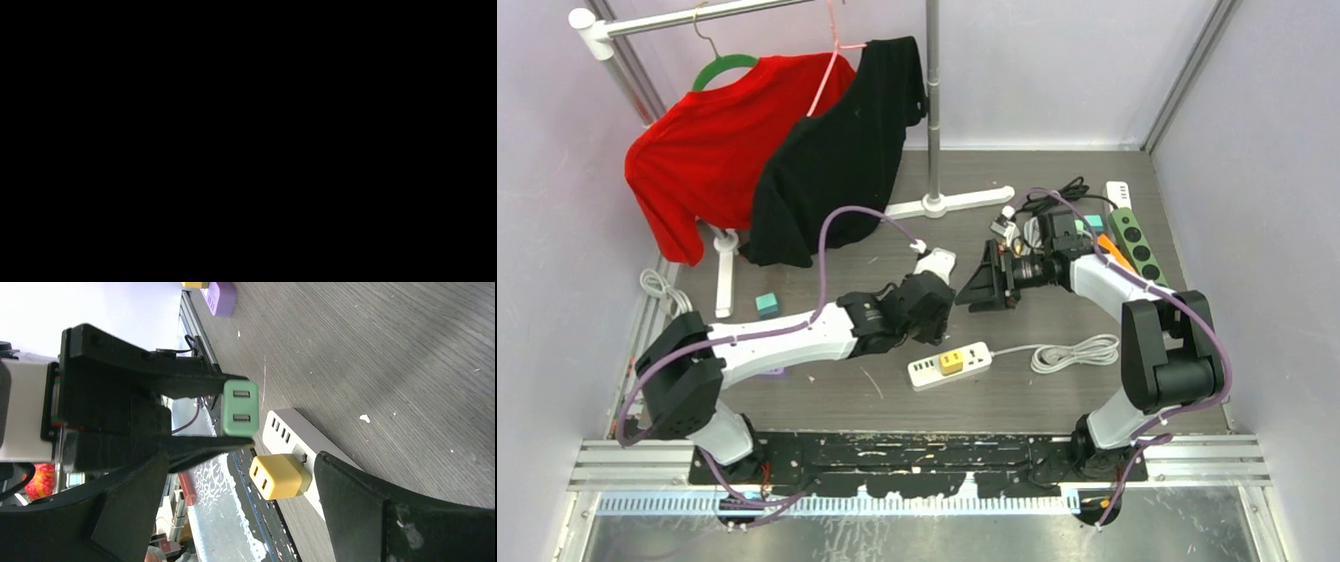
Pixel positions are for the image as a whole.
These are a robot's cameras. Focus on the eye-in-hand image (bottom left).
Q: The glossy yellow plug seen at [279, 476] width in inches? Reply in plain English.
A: Best guess: 2.2 inches.
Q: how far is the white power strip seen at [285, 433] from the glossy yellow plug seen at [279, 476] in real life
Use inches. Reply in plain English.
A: About 2.3 inches.
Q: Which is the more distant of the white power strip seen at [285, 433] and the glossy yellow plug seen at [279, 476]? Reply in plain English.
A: The white power strip sits farther back.
